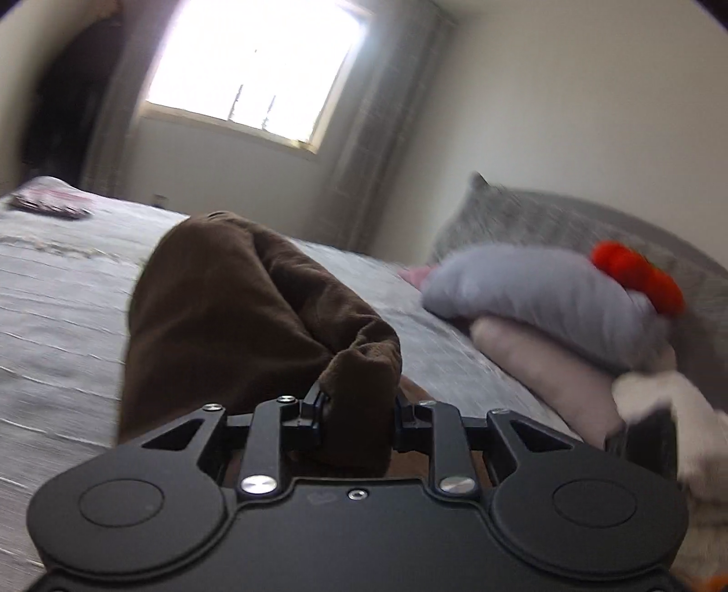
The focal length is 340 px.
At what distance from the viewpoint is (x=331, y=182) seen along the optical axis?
2282mm

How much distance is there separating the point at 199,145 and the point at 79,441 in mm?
2198

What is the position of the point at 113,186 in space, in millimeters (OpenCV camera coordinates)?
(-1517, -753, 1625)

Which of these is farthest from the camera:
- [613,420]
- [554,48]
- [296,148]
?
[296,148]

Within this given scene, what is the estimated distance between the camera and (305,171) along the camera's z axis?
227.7cm

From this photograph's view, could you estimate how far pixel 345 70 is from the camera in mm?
2066

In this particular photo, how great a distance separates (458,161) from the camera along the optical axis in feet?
6.37

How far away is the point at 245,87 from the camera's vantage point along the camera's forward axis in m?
1.94

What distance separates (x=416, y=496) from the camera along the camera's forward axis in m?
0.06

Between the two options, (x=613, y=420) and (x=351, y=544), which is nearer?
(x=351, y=544)

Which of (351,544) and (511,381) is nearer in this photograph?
(351,544)

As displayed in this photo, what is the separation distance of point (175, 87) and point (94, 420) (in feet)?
7.82

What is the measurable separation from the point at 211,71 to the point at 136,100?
1.957 ft

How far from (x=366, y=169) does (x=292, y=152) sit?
53.9 cm

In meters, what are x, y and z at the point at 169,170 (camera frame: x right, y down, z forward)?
(-1.237, -0.899, 1.864)

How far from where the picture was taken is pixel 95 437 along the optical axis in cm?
22.5

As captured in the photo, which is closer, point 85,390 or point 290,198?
point 85,390

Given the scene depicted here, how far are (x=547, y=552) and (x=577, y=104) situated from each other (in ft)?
6.25

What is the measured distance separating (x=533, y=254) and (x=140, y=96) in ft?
7.32

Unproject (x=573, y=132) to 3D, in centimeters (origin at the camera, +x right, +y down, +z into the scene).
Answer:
(105.1, -85.0, 124.4)

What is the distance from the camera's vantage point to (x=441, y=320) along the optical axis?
104.8cm

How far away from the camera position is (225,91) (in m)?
1.89

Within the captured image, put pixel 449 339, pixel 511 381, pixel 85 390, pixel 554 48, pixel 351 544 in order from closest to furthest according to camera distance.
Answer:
pixel 351 544
pixel 85 390
pixel 511 381
pixel 449 339
pixel 554 48
